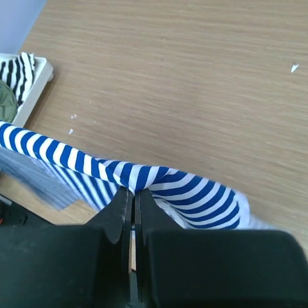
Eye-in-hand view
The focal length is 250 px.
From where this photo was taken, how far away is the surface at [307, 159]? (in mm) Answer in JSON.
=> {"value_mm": 467}
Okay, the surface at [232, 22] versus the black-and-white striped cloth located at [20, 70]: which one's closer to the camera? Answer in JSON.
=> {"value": "surface at [232, 22]"}
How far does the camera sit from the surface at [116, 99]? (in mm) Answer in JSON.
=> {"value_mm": 618}
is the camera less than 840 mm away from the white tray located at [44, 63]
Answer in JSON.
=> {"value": true}
